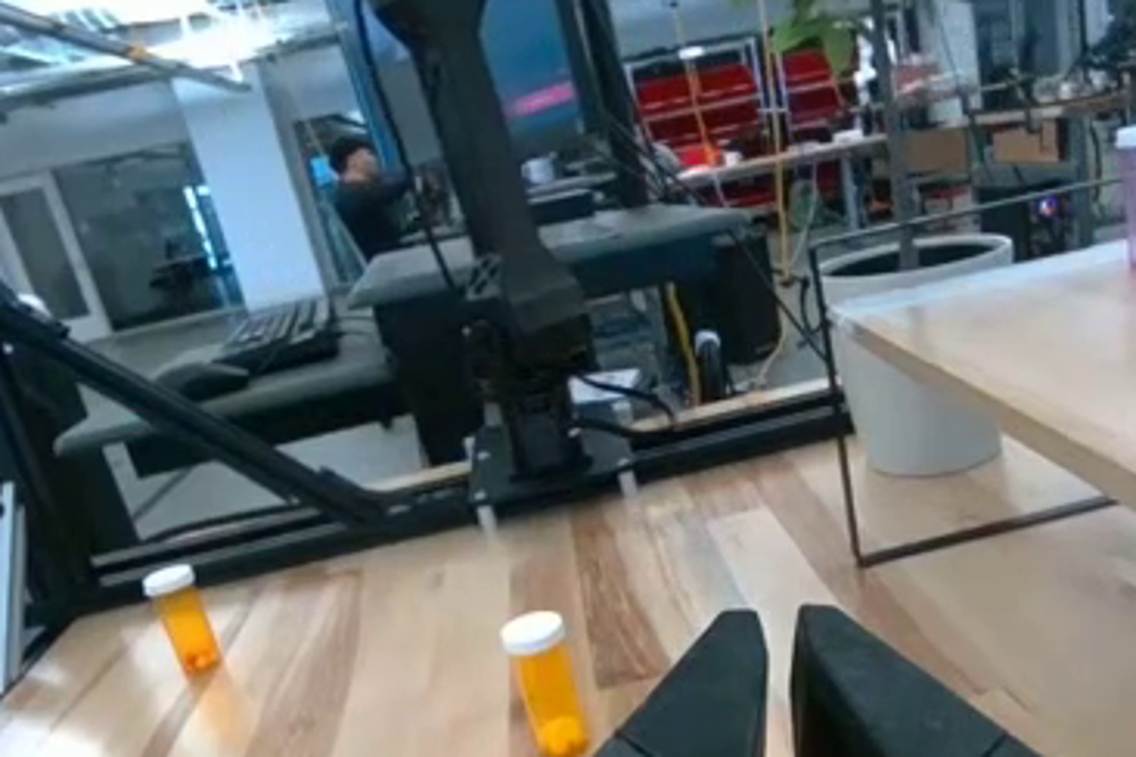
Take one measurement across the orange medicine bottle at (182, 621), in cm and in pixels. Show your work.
True span ≈ 6.6 cm
Edges: (164, 568), (199, 671)
Apparent span = √((199 − 164)² + (671 − 568)²) = 109 px
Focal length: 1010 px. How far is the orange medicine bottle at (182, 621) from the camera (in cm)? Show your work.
Depth = focal length × true span ÷ apparent span = 1010 × 6.6 ÷ 109 = 61.2 cm
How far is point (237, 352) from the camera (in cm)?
122.2
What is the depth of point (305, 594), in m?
0.695
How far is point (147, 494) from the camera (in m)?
1.134
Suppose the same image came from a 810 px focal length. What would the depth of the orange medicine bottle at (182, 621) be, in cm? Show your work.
Depth = focal length × true span ÷ apparent span = 810 × 6.6 ÷ 109 = 49.0 cm
